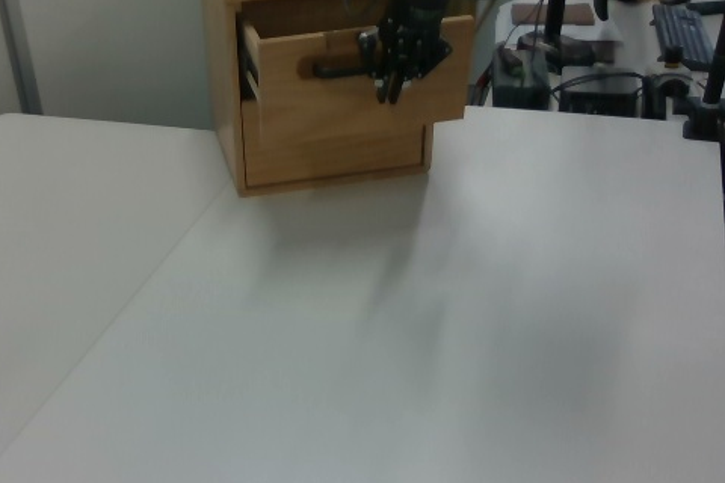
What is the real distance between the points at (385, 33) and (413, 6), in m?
0.06
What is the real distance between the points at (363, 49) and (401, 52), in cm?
5.1
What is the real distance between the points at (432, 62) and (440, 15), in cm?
8.3
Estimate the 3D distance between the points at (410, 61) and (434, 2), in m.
0.10
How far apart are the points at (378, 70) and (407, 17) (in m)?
0.09
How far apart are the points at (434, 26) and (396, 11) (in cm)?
5.3
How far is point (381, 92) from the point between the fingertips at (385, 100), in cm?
2.1
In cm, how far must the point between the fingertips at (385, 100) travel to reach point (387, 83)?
3.7
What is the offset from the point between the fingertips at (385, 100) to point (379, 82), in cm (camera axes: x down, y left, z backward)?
-1.6, 1.3, 3.2
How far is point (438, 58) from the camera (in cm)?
123.5
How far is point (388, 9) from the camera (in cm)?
117.6
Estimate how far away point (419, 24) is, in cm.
116.3
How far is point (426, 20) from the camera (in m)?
1.16
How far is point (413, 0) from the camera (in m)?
1.14
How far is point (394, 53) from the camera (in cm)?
121.4
